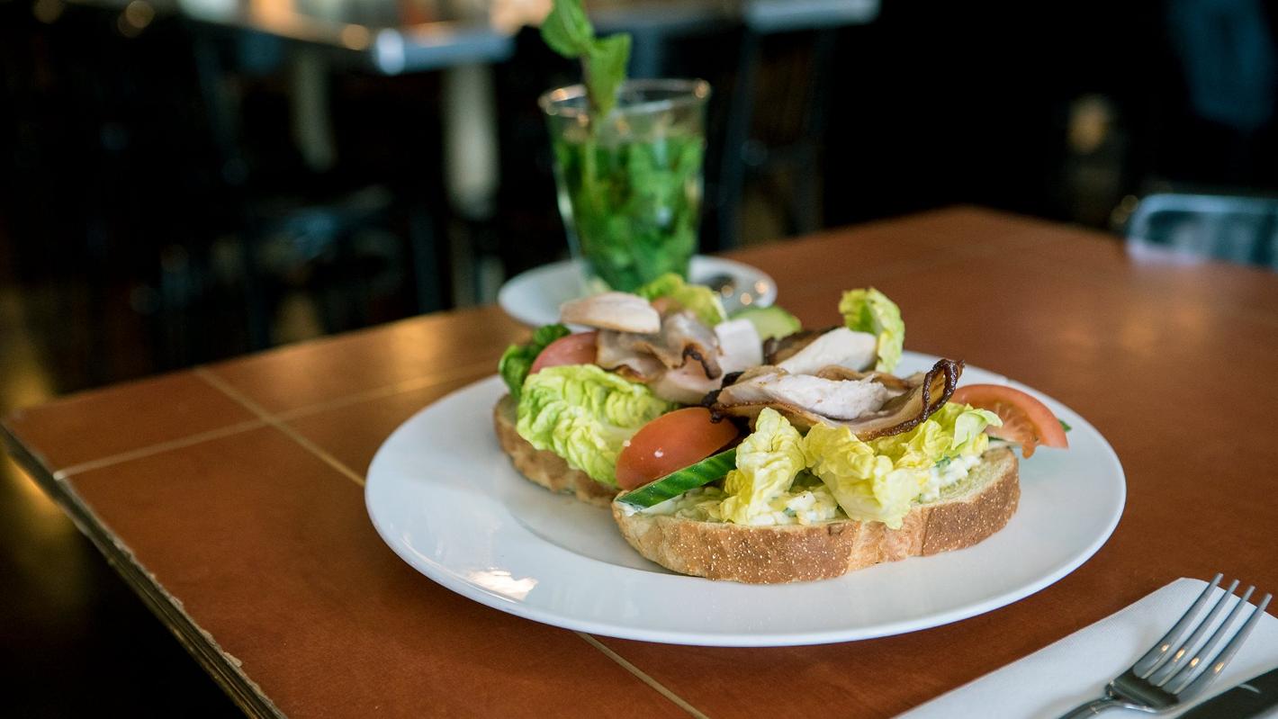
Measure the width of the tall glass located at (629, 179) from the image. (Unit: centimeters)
Looks like 7.7cm.
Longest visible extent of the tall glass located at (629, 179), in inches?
Maybe 4.3in.
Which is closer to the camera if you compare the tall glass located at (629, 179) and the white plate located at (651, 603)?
The white plate is nearer.
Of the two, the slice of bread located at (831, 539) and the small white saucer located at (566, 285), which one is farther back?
The small white saucer.
